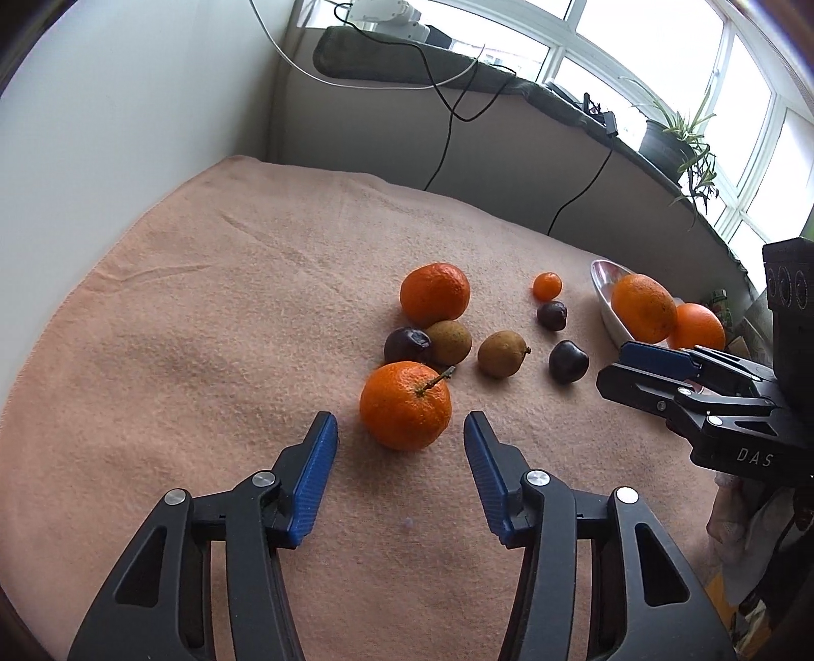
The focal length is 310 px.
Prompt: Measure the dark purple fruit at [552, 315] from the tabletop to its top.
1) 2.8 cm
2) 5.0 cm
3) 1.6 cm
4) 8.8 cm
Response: 3) 1.6 cm

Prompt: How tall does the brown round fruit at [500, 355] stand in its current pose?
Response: 2.0 cm.

